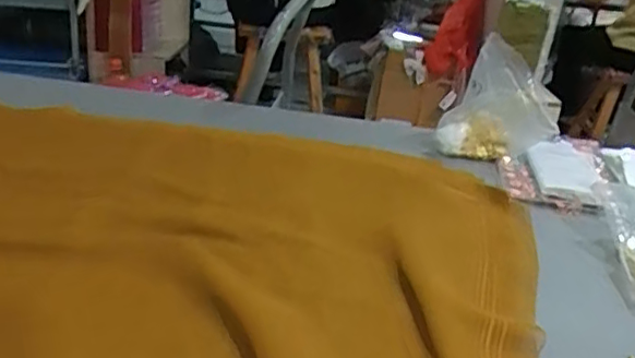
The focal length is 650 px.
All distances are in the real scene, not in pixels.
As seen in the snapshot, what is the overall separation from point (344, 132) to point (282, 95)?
1.831ft

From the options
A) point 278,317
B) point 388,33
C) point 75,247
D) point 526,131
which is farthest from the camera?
point 388,33

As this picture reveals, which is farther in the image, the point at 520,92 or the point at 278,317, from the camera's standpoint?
the point at 520,92

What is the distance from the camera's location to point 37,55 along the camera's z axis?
8.523 ft

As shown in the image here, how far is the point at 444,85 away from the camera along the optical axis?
2.698 meters

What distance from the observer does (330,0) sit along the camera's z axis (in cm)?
266.3

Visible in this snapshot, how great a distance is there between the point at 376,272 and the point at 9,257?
381mm

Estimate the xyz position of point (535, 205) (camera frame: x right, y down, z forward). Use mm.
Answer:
(310, 38, 934)

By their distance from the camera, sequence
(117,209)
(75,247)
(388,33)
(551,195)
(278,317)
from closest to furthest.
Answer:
(278,317), (75,247), (117,209), (551,195), (388,33)

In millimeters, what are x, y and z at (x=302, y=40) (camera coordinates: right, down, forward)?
(-56, -529, 2509)

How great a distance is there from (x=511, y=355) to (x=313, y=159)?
1.395 ft

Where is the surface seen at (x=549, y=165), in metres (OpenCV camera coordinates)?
(0.361, -0.021, 1.019)

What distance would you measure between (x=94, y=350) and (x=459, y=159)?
2.201 ft

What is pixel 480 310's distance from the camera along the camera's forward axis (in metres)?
0.683

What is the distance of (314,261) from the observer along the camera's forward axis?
733 millimetres

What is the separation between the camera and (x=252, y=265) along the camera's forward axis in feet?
2.253

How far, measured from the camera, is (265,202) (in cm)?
88.6

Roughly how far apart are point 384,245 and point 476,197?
229mm

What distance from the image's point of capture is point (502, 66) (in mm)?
1001

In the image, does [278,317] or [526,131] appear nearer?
[278,317]

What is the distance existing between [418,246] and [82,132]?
52.3 centimetres

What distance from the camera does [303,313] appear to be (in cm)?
62.5

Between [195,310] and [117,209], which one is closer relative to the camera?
[195,310]
